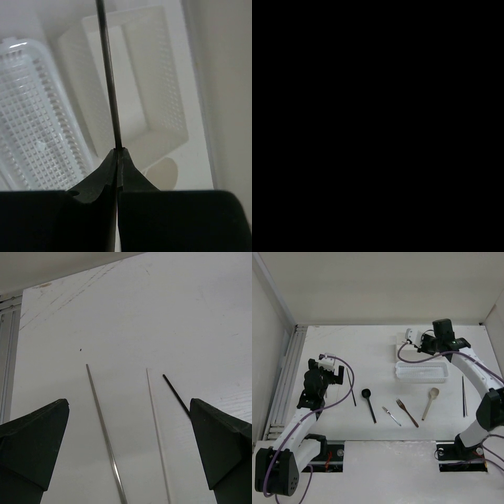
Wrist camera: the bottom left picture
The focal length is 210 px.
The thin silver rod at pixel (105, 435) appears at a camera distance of 299 mm.
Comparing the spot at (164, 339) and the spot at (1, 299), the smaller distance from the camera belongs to the spot at (164, 339).
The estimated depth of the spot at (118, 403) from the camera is 318 mm.
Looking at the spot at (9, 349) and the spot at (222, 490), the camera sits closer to the spot at (222, 490).
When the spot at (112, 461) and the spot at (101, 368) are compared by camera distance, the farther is the spot at (101, 368).
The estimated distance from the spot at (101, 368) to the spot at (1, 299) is 376 mm.
